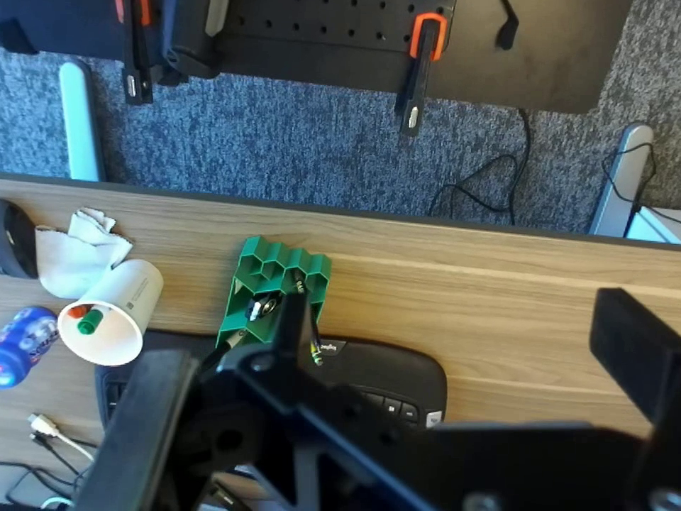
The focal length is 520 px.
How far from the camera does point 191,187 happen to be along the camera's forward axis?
4.576 ft

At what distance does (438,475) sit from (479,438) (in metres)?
0.02

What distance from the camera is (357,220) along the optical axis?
58.4 centimetres

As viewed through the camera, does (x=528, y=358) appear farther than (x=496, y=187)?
No

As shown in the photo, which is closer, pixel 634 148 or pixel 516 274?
pixel 516 274

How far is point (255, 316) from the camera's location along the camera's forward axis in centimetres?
57.2

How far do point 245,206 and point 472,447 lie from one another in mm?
528

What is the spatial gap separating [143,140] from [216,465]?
136.0 cm

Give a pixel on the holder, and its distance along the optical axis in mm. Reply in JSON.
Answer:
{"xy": [253, 259], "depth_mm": 590}

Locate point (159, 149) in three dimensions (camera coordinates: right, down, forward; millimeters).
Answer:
(-462, -273, 1353)

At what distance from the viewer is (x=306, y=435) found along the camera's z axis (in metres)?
0.09

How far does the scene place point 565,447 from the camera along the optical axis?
89 millimetres

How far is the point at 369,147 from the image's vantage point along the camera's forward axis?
1288 millimetres

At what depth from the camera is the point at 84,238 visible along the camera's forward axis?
61.5 centimetres

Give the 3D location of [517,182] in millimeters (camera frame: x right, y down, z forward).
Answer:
(445, -185, 1292)

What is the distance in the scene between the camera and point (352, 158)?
130.6 centimetres

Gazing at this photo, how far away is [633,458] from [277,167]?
4.268ft

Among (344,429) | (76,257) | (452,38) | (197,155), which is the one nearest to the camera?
(344,429)
